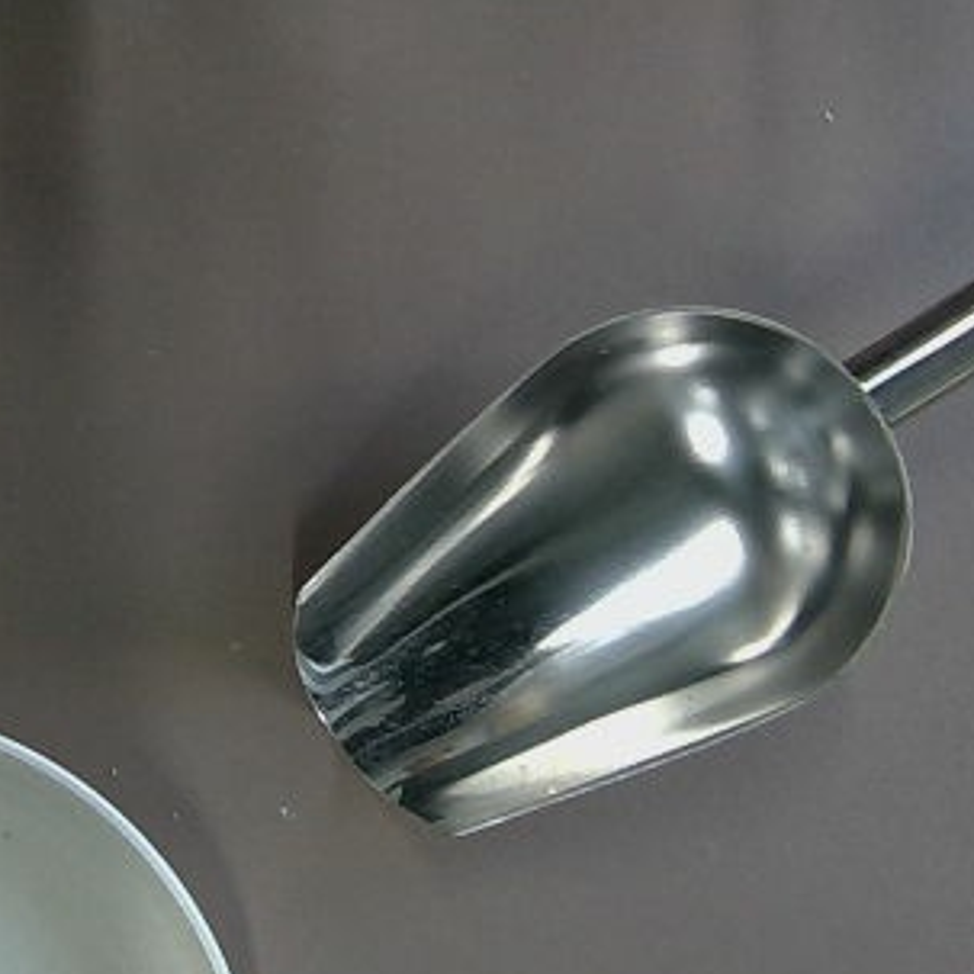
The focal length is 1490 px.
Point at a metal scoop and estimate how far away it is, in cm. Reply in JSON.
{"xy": [612, 564], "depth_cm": 35.7}
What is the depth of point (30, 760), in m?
0.35
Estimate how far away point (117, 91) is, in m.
0.39
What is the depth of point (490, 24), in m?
0.39
